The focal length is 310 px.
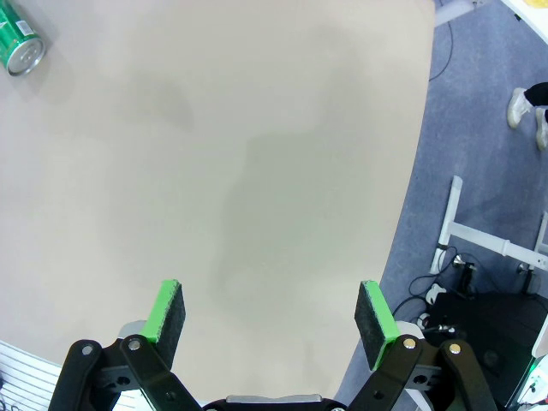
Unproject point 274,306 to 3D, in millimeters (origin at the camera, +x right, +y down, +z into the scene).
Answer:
(-1, 111, 355)

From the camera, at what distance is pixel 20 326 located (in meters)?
0.297

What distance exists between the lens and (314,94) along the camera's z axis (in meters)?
0.324

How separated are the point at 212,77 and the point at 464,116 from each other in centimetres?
155.6

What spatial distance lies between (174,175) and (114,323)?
0.194m

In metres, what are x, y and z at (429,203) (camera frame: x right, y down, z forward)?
(0.772, -0.046, 1.414)

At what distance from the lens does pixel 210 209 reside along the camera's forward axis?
32.3 cm

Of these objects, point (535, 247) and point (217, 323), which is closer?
point (217, 323)

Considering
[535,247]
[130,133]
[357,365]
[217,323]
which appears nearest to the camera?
[130,133]

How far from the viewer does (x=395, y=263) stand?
1.440 meters

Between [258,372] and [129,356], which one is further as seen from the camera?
[258,372]

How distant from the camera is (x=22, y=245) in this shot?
285mm

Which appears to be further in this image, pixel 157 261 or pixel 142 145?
pixel 157 261

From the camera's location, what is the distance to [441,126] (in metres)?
1.351

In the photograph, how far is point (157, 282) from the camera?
0.324 meters

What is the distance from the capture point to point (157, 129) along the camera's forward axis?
0.299 m

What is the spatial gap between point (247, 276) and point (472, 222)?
161.2 centimetres

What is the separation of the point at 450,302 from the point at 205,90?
1.519 meters

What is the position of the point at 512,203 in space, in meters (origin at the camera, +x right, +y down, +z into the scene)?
(1.495, -0.058, 1.535)

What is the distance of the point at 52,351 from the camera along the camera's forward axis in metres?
0.310

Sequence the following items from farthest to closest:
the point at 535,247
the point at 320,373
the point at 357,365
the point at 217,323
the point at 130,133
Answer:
the point at 535,247 > the point at 357,365 > the point at 320,373 > the point at 217,323 > the point at 130,133

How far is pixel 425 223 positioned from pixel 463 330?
1.872 feet

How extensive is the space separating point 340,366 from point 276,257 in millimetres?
197
